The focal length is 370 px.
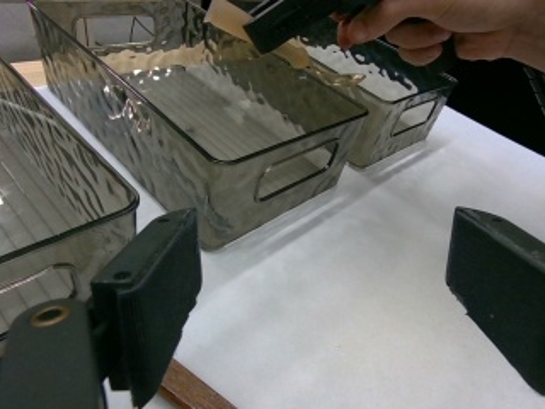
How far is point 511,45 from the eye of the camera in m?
0.23

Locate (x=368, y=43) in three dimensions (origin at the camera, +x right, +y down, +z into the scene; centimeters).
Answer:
(12.5, -20.8, 46.8)

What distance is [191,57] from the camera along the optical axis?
1.443ft

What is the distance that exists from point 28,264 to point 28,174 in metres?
0.16

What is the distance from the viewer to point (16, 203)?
25.2 centimetres

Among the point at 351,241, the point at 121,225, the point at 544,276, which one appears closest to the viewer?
the point at 544,276

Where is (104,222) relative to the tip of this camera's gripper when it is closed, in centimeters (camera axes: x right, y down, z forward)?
(-8.7, 0.0, 4.7)

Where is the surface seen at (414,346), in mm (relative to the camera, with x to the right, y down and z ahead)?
(91, 91, 229)

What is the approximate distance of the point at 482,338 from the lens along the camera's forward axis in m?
0.24

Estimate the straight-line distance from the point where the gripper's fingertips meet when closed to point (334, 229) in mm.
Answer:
187

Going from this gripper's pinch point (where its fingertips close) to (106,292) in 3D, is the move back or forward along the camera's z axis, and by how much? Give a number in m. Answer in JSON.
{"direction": "back", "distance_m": 0.046}

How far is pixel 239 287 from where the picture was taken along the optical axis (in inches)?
9.39

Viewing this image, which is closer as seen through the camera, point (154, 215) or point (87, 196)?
point (87, 196)

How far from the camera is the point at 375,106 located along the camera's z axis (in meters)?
0.32

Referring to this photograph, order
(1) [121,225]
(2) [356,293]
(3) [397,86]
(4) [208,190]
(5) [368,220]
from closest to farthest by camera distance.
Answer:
(1) [121,225]
(4) [208,190]
(2) [356,293]
(5) [368,220]
(3) [397,86]

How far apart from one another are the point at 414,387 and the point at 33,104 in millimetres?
277

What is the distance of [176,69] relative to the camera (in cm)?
44.5

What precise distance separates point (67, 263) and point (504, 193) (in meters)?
0.42

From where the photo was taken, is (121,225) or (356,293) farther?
(356,293)

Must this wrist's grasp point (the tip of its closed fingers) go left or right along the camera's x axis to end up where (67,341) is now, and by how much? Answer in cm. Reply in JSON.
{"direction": "left", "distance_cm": 4.8}

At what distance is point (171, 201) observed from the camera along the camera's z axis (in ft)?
0.86

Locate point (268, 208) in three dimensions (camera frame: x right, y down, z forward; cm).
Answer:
(-0.3, 0.3, 27.1)

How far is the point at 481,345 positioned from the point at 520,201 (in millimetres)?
221

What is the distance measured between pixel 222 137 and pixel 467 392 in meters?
0.28

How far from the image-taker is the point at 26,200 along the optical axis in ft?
0.84

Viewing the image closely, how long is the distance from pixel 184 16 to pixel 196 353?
1.190 ft

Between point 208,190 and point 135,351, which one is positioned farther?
point 208,190
